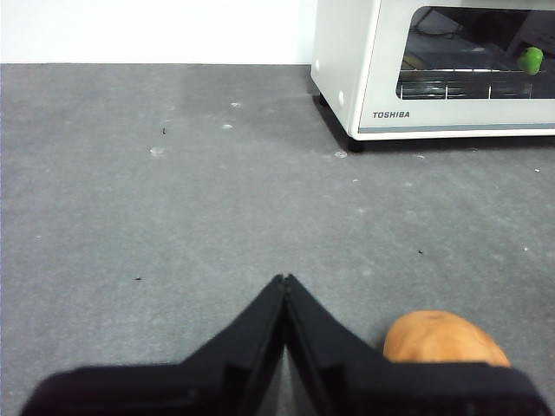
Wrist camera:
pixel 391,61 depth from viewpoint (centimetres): 38.1
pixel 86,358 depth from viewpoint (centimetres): 23.3
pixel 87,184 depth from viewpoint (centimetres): 37.8
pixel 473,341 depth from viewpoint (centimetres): 18.6
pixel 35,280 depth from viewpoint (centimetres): 27.9
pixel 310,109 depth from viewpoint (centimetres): 56.3
